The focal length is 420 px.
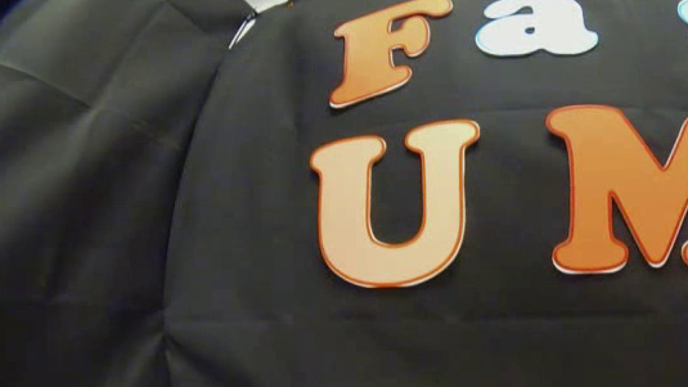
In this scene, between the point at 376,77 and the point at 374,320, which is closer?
the point at 374,320

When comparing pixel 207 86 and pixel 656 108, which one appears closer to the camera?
pixel 656 108

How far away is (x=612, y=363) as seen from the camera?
1.548ft

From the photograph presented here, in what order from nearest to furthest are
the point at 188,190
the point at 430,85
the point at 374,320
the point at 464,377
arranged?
the point at 464,377 < the point at 374,320 < the point at 430,85 < the point at 188,190

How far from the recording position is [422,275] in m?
0.64

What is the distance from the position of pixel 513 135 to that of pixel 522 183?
10.3 centimetres

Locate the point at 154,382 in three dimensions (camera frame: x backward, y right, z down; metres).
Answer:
(-0.690, -0.413, 0.364)

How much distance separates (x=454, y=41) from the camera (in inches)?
30.79

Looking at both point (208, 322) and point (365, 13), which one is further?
point (365, 13)

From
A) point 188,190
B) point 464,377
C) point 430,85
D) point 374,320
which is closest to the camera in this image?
point 464,377

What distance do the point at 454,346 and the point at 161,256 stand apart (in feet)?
2.05

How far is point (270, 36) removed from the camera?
3.313 ft

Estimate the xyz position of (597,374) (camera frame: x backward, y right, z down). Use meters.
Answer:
(-0.477, 0.378, 0.306)

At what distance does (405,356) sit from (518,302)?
211 millimetres

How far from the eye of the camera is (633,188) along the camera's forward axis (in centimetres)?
53.8

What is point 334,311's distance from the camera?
683 millimetres

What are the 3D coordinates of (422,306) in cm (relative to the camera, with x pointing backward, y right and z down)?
(-62.7, 12.3, 20.5)

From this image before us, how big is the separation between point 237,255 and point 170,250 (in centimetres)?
18.4

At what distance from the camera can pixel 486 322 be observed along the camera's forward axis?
1.899 feet

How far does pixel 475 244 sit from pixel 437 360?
22.2 centimetres

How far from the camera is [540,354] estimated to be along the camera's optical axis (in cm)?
52.8

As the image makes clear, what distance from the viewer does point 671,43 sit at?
61.0cm

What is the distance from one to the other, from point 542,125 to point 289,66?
0.58 metres
